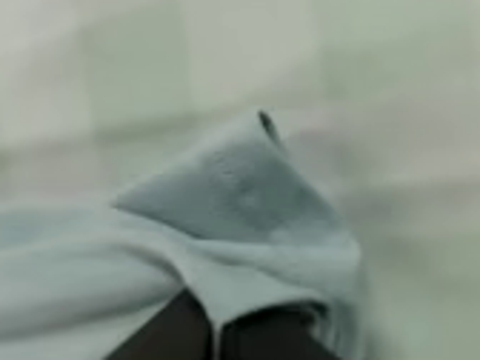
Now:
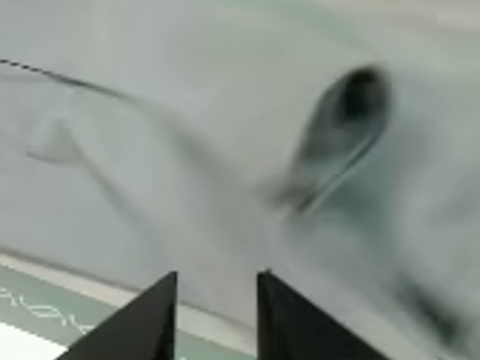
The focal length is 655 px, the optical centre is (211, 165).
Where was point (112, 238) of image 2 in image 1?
out of view
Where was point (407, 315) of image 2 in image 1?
out of view
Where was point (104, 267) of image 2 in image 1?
out of view
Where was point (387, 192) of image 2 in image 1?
out of view
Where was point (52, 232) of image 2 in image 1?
out of view
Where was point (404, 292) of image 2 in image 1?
out of view
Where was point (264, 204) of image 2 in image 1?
out of view
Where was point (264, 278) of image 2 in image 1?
on the gripper
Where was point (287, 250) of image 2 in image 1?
out of view
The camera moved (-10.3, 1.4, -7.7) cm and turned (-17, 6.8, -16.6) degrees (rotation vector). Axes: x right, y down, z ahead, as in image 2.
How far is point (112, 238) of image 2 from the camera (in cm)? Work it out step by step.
Match in image 1: out of view, so can't triangulate
Estimated depth ≈ 34.4 cm
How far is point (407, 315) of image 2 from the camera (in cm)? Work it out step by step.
Match in image 1: out of view, so can't triangulate
Estimated depth ≈ 28.6 cm
